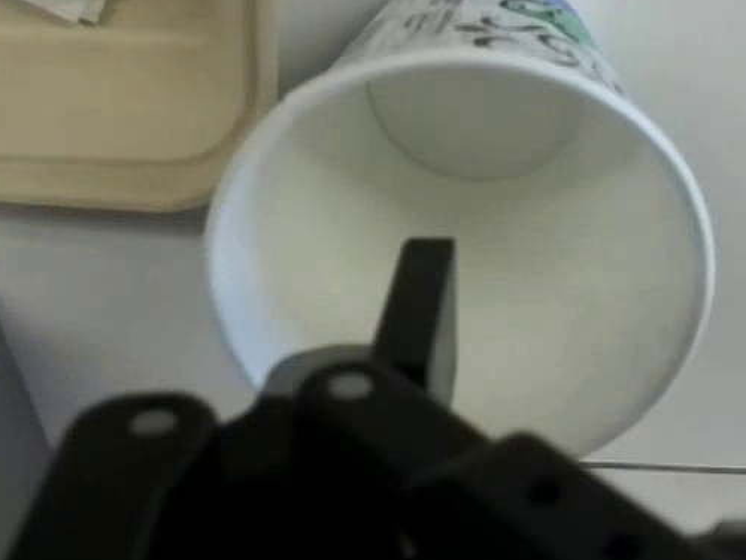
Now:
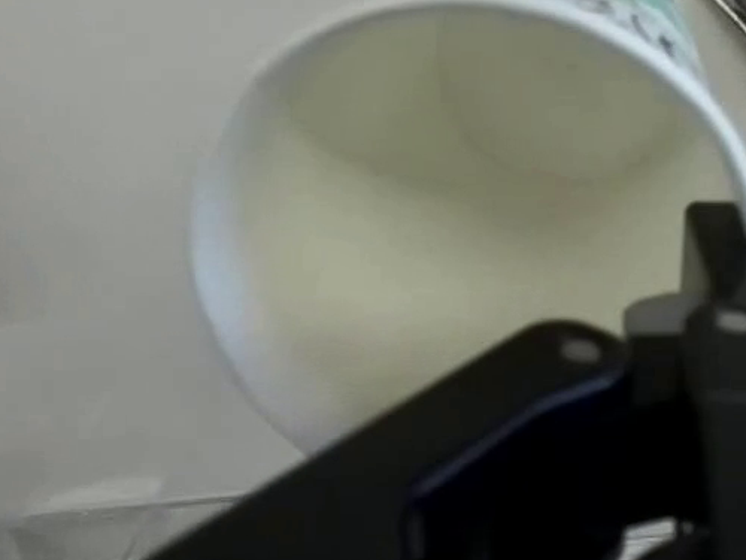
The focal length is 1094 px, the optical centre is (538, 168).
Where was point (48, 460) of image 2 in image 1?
hidden
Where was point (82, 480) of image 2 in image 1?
hidden
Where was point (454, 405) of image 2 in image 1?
on the gripper
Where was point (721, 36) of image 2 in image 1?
out of view
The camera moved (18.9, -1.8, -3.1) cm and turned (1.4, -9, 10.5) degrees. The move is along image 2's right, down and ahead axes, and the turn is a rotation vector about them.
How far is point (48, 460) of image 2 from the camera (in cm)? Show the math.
Same point in image 1: hidden, so can't triangulate
Depth by eye ≈ 37.7 cm
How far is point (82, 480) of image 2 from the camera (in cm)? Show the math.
Same point in image 1: hidden, so can't triangulate
Depth by eye ≈ 37.9 cm
